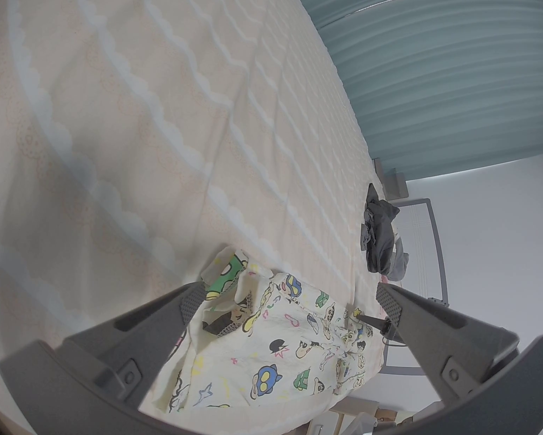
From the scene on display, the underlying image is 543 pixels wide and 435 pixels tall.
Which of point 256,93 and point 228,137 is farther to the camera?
point 256,93

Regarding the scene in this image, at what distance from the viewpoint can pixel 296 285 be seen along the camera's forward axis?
0.242m

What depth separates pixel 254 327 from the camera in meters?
0.144

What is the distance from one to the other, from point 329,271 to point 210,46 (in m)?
0.440

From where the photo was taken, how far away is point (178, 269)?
0.141 m

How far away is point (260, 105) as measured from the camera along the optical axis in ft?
0.797

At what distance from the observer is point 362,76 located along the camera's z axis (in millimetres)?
983

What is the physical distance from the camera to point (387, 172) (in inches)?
67.96

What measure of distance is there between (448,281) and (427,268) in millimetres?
196

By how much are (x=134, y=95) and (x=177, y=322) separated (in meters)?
0.168

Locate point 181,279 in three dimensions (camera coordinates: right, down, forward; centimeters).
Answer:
(-7.4, 5.2, 14.2)

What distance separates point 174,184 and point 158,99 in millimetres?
80

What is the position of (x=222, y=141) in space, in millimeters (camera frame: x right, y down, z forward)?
(-55, -82, 186)

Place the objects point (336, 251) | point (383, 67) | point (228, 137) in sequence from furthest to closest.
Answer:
point (383, 67) > point (336, 251) > point (228, 137)

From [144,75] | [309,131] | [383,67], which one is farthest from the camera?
[383,67]

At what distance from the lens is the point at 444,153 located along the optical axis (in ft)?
3.984

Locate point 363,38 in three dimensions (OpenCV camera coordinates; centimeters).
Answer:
(58.6, -117.0, 75.2)

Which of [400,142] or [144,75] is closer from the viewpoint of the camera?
[144,75]

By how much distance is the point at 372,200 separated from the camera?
806 millimetres

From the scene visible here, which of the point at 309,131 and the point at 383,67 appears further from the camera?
the point at 383,67

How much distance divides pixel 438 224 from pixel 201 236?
1.845 m

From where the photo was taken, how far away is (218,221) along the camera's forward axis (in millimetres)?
178

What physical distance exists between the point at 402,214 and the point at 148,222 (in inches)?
74.71
